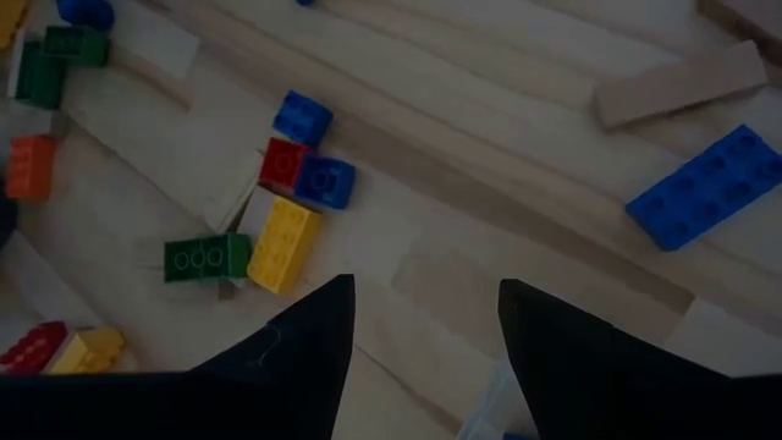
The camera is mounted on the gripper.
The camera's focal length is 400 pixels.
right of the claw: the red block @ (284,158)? Nope
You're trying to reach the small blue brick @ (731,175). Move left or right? Right for the small blue brick @ (731,175).
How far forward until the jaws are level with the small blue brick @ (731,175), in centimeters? 9 centimeters more.
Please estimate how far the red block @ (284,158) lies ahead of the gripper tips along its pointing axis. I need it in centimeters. 19 centimeters forward.
